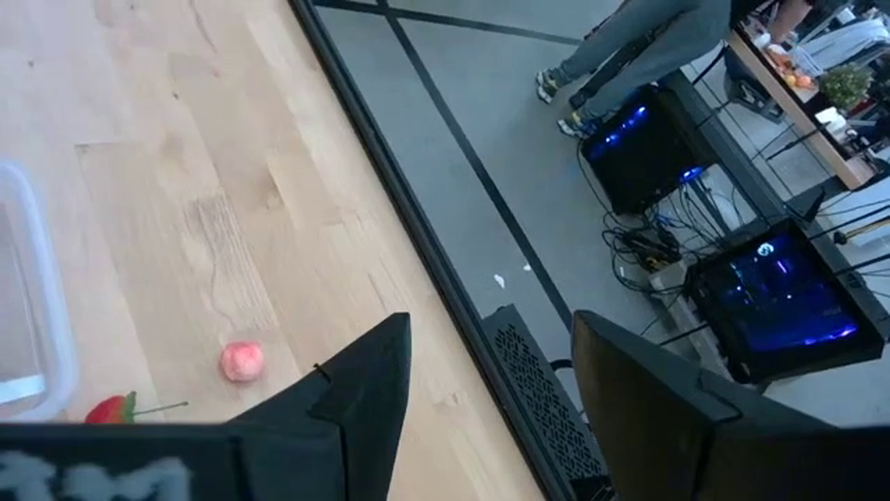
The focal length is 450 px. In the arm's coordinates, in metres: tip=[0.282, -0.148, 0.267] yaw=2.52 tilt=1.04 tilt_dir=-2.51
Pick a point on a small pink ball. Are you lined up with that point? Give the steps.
Small pink ball: at (242, 362)
Where the gripper would land if lowered straight down: (269, 476)
Offset right in the picture ≈ -0.038 m
Offset up in the picture ≈ 0.069 m
Picture right, in the arm's axes = (cos(yaw), sin(yaw)) = (cos(2.52), sin(2.52)) = (-0.813, 0.582)
Picture up, in the arm's axes = (-sin(yaw), cos(yaw)) = (-0.582, -0.813)
Move = offset right × picture right + offset up × picture up = -0.038 × (-0.813, 0.582) + 0.069 × (-0.582, -0.813) = (-0.009, -0.078) m
Goal = tip + move = (0.282, -0.148) + (-0.009, -0.078) = (0.273, -0.226) m
Length of the move = √((-0.009)² + (-0.078)²) = 0.079 m
Lined up (within 0.02 m)? 0.079 ≥ 0.02, so no
